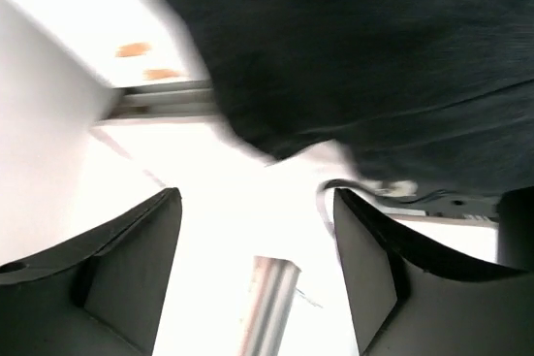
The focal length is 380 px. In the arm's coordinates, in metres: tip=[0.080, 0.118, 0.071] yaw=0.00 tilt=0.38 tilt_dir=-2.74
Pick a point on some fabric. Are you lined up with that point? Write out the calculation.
Fabric: pixel (409, 40)
Where the gripper would land: (299, 86)
Gap right in the picture: about 0.038 m
Gap up in the picture: about 0.046 m
Picture right, in the arm's axes = (cos(yaw), sin(yaw)) = (cos(0.00), sin(0.00)) = (1.000, 0.000)
Picture up, in the arm's axes = (-sin(yaw), cos(yaw)) = (0.000, 1.000)
Move = gap right * picture right + gap up * picture up = 0.038 * (1.000, 0.000) + 0.046 * (0.000, 1.000) = (0.038, 0.046) m
Target = tip + move = (0.080, 0.118) + (0.038, 0.046) = (0.118, 0.164) m
Length of the move = sqrt(0.038^2 + 0.046^2) = 0.060 m
Lined up (within 0.02 m)? 0.060 >= 0.02, so no
